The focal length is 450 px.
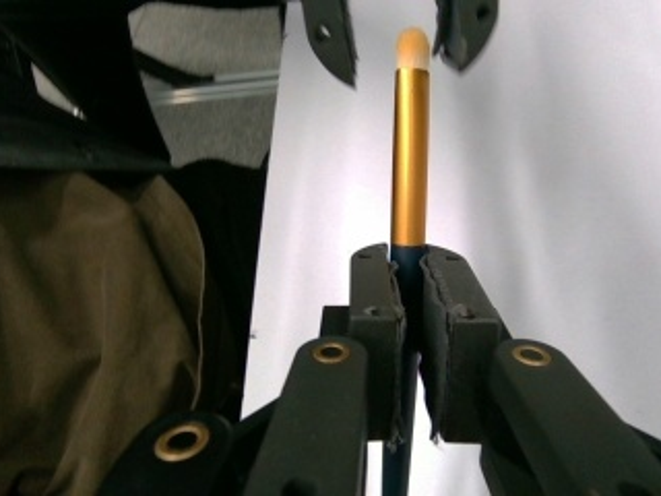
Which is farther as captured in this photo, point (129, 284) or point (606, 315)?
point (129, 284)

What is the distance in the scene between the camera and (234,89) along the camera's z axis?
1165 millimetres

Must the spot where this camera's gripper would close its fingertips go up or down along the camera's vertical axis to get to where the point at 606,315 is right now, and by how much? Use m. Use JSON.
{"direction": "down", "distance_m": 0.021}

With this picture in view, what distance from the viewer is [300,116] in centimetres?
26.4

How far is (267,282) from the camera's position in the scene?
0.22 meters

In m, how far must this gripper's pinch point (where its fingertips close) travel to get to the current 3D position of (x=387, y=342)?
0.04

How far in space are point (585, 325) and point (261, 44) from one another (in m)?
1.25

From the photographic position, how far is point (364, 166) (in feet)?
0.78

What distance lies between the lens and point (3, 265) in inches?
10.43

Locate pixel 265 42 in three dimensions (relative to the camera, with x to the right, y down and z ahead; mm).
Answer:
(-175, -561, 1235)

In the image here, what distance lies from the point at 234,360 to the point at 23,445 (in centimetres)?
12.0

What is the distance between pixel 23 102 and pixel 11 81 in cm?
1.8

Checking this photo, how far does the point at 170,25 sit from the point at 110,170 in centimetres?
122.7

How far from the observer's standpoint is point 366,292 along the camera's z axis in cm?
8.3

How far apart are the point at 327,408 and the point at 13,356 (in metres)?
0.26

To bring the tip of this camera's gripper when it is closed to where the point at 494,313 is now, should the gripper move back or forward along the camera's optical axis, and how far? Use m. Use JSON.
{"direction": "back", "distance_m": 0.038}

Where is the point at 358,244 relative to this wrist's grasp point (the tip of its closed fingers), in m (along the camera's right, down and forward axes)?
(-0.002, -0.008, 0.104)

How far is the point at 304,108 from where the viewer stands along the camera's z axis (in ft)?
0.88

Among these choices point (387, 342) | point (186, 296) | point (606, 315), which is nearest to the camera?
point (387, 342)

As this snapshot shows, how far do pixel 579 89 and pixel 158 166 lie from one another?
31.5 cm

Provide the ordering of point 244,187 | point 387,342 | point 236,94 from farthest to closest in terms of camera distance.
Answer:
point 236,94
point 244,187
point 387,342

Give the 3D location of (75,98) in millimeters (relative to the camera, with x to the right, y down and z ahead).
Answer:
(-216, -127, 394)

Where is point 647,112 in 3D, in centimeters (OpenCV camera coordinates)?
(16.3, -6.9, 21.9)

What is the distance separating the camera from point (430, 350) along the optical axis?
8.4 centimetres

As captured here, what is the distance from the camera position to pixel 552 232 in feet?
0.65

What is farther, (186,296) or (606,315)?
(186,296)
